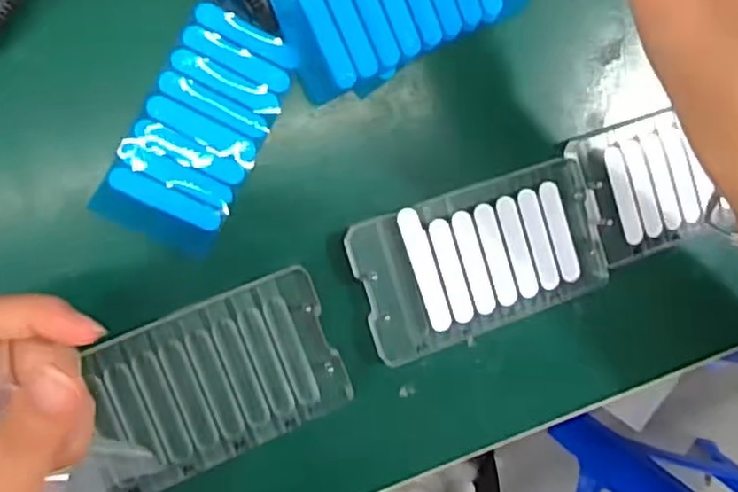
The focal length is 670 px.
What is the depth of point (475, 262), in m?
0.323
